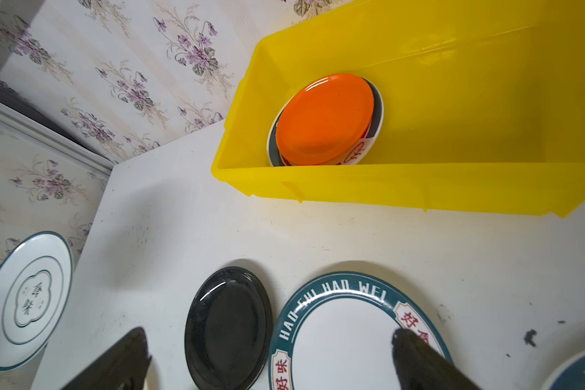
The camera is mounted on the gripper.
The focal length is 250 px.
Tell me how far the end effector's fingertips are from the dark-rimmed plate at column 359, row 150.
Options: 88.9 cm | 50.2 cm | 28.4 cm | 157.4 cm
28.4 cm
